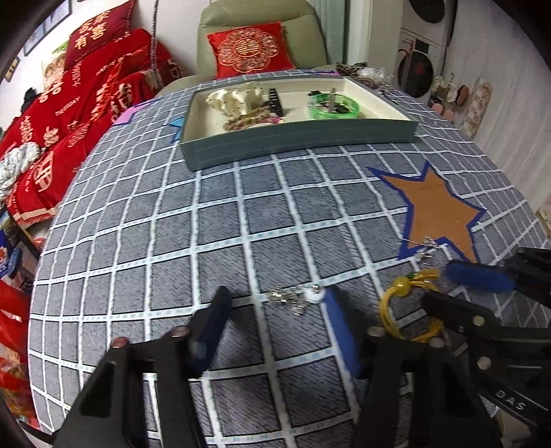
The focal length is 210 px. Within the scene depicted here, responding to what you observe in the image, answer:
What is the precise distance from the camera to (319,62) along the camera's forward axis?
0.950 m

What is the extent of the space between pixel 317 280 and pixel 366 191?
0.323 ft

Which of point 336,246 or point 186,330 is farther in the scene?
point 336,246

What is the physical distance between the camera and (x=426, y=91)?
1.308m

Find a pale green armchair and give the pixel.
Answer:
(261, 13)

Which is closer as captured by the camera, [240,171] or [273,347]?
[273,347]

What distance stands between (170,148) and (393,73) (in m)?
1.526

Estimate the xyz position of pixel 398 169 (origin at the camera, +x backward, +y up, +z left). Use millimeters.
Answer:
(-197, 73, -132)

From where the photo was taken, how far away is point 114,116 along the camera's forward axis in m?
0.639

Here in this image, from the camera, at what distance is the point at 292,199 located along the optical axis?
0.560 ft

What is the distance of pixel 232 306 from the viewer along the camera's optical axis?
124 millimetres

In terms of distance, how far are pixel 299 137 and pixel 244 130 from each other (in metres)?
0.058

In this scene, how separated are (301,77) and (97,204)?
0.387m

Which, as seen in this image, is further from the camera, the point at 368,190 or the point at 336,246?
the point at 368,190

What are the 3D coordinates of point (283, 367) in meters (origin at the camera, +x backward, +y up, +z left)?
(-0.103, -0.073, -0.003)

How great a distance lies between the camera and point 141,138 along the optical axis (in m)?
0.269

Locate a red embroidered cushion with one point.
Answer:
(251,50)

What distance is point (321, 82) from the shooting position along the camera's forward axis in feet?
1.065

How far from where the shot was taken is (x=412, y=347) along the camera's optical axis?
0.064m
